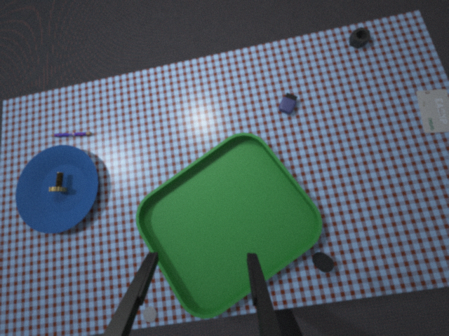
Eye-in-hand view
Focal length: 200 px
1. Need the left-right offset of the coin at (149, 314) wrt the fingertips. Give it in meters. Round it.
For the coin at (149, 314): 0.12 meters left.
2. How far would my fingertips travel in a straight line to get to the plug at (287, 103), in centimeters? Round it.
Roughly 36 centimeters.
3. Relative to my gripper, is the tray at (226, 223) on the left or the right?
Hmm, right.
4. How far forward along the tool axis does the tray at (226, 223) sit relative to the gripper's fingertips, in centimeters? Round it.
Approximately 22 centimeters.
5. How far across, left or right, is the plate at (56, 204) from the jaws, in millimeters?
Roughly 330 millimeters left.
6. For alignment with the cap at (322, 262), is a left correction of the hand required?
nope
